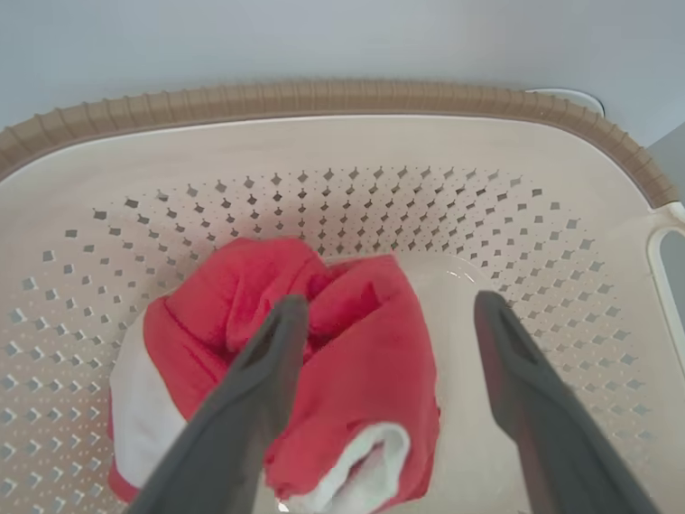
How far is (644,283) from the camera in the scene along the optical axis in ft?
0.56

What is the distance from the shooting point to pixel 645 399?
6.93 inches

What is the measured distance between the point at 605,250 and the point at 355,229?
0.12 metres

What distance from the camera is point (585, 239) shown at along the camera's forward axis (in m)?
0.19

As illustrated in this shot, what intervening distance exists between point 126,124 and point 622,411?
0.23 metres

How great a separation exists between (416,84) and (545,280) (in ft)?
0.40

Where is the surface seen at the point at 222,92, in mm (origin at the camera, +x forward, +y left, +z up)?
(149, 40, 55)

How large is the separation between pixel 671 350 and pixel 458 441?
145 mm

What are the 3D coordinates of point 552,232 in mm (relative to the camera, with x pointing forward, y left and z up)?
(200, -100, 11)

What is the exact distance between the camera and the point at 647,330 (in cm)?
17.1

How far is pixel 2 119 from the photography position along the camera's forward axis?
15.0 centimetres

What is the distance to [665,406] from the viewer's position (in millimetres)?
168

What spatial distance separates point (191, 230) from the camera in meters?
0.21

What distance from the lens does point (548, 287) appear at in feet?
0.70

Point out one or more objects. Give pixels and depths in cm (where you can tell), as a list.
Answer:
- basket (263,99): 15.4 cm
- clothes (355,369)
